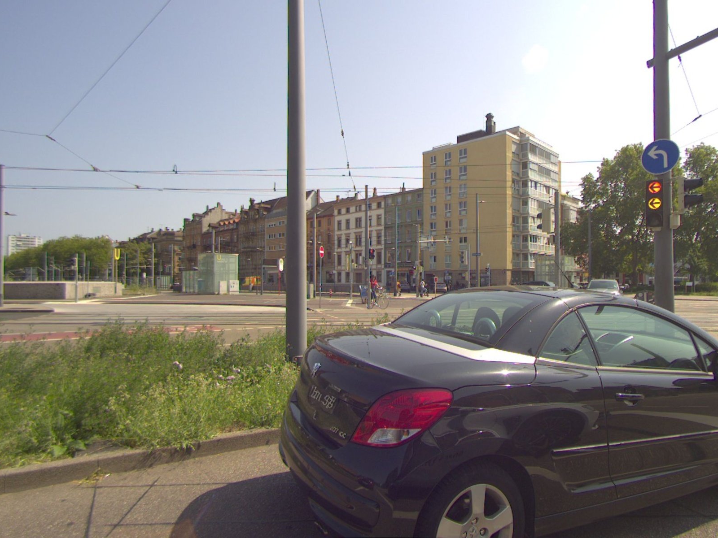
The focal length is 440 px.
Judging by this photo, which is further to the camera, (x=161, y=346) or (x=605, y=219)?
(x=605, y=219)

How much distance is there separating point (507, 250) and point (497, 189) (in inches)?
347

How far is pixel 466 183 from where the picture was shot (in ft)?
225

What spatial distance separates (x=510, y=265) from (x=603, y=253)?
13169 millimetres

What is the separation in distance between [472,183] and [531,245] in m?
13.1

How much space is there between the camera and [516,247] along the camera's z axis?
66.4 meters

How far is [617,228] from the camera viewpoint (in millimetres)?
67292

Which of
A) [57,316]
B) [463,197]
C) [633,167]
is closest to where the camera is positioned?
[633,167]

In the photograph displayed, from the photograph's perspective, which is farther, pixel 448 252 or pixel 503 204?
pixel 448 252

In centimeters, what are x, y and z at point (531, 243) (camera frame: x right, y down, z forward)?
(2682, -378, 6710)

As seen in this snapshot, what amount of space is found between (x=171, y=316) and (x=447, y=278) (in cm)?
4651

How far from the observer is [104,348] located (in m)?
6.31

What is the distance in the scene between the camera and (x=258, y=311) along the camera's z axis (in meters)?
19.6

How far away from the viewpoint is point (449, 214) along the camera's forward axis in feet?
232

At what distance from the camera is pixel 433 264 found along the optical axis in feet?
239

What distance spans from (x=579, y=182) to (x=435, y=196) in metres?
22.0

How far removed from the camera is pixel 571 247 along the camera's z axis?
5987cm

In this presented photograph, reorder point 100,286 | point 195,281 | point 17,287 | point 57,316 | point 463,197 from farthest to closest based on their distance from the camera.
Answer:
point 463,197, point 195,281, point 100,286, point 17,287, point 57,316

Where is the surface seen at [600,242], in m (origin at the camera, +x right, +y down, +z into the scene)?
(35.17, -3.67, 62.26)

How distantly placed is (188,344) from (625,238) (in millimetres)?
65011

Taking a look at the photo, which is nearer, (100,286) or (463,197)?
(100,286)

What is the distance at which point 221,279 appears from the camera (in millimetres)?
46935

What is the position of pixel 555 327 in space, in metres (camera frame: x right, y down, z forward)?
(1.27, 0.36, 2.78)
